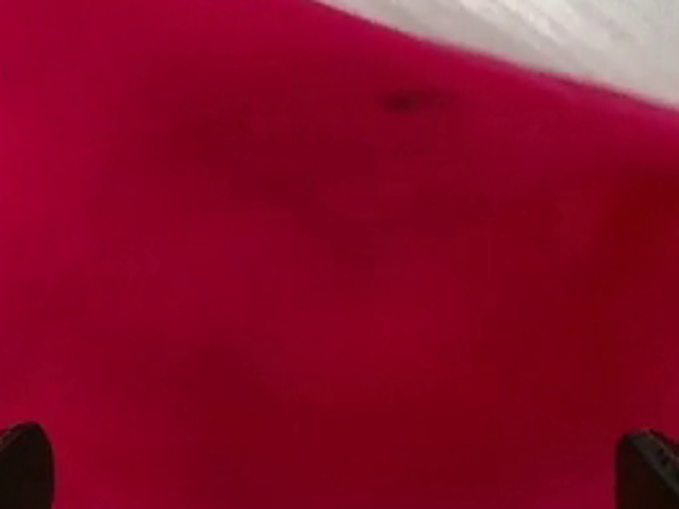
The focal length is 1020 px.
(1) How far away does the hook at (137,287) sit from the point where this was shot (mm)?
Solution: No hook in view
